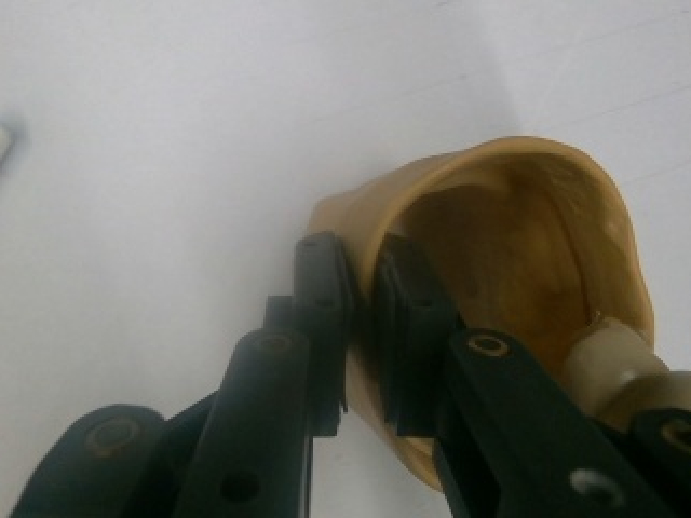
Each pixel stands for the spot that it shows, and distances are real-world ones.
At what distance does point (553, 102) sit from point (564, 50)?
0.022 m

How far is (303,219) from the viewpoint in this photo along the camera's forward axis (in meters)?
0.174

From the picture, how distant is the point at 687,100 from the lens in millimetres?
204

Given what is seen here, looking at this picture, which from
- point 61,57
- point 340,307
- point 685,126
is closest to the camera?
point 340,307

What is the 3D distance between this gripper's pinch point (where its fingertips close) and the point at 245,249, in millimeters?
70

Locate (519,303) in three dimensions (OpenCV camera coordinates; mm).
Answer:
(60, 15, 166)

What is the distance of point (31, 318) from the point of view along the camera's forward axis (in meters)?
0.156

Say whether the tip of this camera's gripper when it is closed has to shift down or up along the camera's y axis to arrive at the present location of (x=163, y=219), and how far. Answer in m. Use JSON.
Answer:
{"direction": "up", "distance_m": 0.021}

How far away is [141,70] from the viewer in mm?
167

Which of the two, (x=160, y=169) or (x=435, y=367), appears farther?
(x=160, y=169)

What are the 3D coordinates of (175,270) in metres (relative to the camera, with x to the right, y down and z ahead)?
(-0.061, 0.004, 0.165)

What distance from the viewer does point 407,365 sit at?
0.079 meters

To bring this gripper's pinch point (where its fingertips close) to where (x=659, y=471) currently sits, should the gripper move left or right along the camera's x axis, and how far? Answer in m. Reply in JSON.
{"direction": "right", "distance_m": 0.034}

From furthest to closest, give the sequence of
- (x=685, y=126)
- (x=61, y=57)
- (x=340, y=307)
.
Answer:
1. (x=685, y=126)
2. (x=61, y=57)
3. (x=340, y=307)

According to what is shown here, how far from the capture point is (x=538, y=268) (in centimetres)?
15.9

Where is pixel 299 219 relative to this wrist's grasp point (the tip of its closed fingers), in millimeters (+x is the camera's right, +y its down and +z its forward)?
(-19, -21, 61)

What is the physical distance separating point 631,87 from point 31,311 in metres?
0.248

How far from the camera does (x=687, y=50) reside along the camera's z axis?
0.205m

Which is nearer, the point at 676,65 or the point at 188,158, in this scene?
the point at 188,158

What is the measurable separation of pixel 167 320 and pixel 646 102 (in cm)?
21.0

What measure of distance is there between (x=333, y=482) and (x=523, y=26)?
0.631 feet

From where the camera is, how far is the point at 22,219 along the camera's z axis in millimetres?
157

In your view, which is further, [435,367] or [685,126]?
[685,126]

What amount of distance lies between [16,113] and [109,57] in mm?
38

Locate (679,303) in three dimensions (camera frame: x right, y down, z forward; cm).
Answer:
(13.6, 1.8, 19.9)

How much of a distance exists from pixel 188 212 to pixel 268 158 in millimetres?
35

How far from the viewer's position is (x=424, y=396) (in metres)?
0.080
